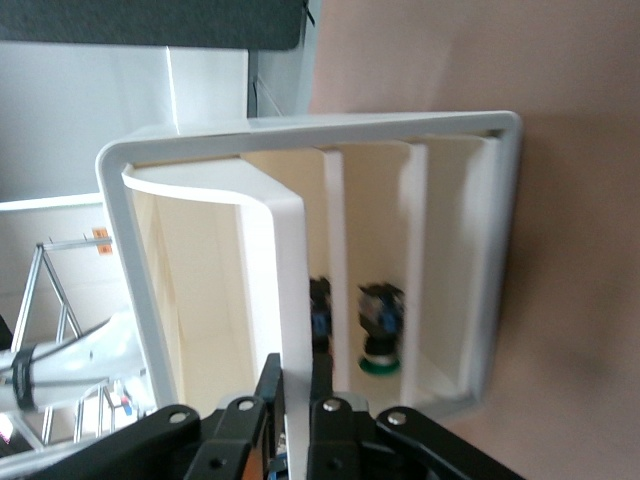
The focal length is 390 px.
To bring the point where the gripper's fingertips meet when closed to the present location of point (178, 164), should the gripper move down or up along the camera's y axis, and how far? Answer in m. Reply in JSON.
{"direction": "up", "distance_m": 0.106}

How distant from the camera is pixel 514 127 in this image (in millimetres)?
290

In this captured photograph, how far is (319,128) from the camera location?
9.25 inches

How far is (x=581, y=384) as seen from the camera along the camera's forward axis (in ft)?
0.921

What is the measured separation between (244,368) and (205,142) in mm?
224

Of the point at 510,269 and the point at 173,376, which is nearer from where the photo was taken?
the point at 173,376

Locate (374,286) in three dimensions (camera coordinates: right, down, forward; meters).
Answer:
(0.046, 0.038, 0.347)

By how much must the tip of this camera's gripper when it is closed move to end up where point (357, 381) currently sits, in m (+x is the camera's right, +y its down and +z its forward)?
(0.042, 0.065, 0.194)

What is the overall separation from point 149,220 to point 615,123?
0.301 m

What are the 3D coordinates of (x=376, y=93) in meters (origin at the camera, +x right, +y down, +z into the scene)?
(0.068, -0.192, 0.492)

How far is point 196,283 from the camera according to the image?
344 millimetres

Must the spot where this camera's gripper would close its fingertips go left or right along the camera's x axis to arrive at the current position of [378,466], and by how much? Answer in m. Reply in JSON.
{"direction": "right", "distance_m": 0.026}

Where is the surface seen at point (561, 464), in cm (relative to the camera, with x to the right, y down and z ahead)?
(19.0, 17.6, 30.6)

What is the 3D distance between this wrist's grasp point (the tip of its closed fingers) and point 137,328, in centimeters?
11.7

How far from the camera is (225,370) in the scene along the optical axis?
353 millimetres

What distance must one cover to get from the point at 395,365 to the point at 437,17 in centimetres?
33.2

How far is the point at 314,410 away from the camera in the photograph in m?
0.117

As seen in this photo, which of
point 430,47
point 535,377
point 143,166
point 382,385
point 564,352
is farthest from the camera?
point 430,47

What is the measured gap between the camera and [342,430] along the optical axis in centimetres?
10.6

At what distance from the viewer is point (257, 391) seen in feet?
0.428

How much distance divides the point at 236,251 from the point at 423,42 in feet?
0.933

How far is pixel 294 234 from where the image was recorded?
0.133m

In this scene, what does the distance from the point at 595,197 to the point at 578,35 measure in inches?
4.20

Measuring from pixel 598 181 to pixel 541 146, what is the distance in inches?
1.99

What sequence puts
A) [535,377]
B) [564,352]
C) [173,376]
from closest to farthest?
[173,376] < [564,352] < [535,377]

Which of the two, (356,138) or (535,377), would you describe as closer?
(356,138)

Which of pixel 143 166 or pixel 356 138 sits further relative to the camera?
pixel 356 138
